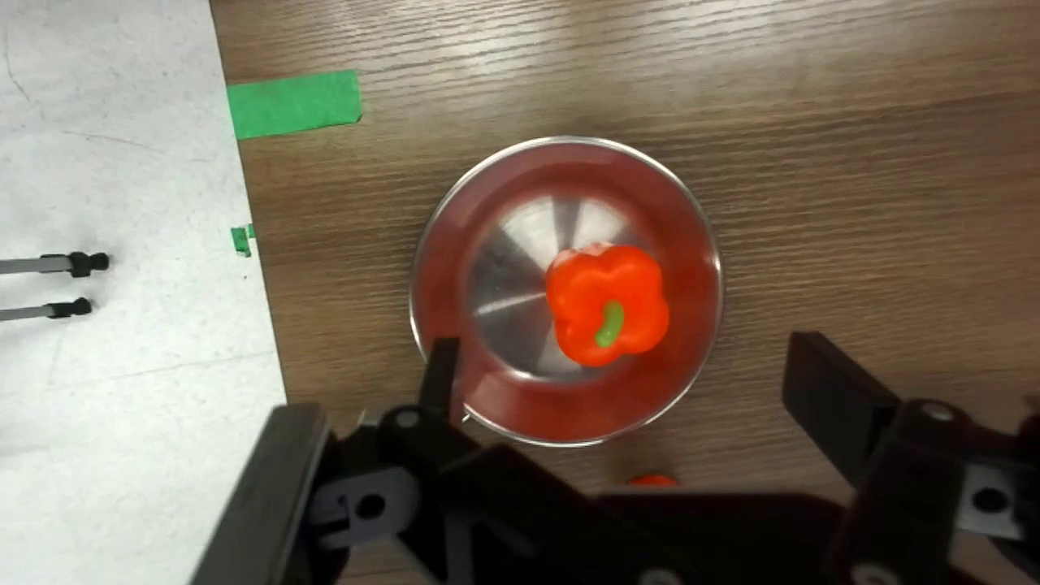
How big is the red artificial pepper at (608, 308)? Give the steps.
True size ≈ 4.7 cm
Opposite edges: (595, 245), (619, 356)
Apparent size = sqrt((619 - 595)^2 + (356 - 245)^2) = 114 px
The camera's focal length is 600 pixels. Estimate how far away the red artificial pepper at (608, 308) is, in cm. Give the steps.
Depth = focal length * true size / apparent size = 600 * 4.7 / 114 = 24.7 cm
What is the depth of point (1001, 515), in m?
0.113
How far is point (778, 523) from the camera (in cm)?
9.0
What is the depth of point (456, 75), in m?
0.273
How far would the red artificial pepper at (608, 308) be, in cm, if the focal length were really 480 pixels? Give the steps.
Depth = focal length * true size / apparent size = 480 * 4.7 / 114 = 19.8 cm
